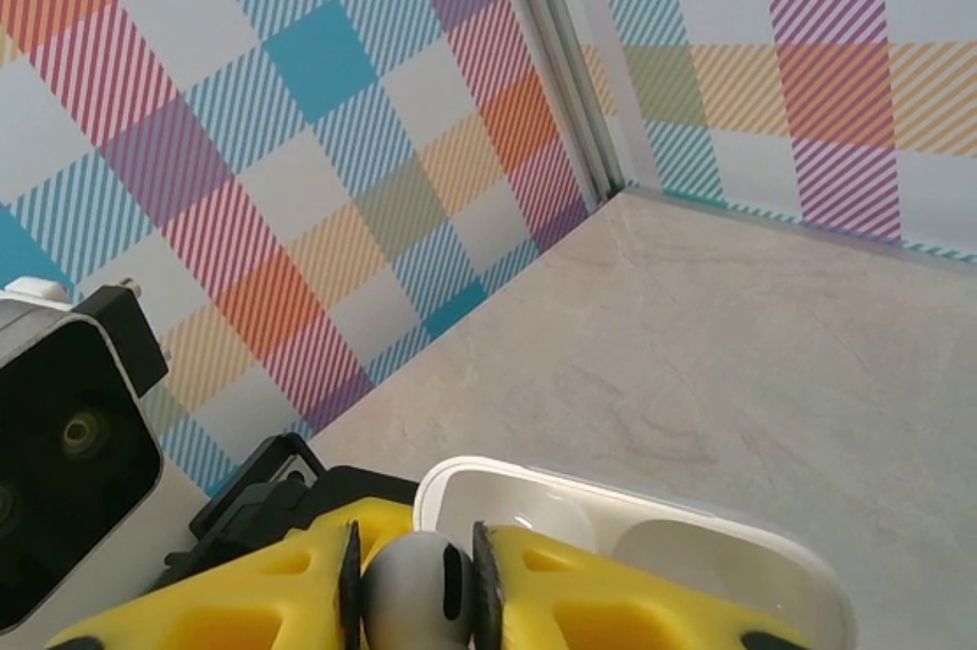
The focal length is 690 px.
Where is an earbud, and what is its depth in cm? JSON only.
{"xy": [420, 577], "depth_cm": 8.5}
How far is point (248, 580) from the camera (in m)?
0.07
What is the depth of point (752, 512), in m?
0.44
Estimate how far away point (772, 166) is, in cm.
64.0
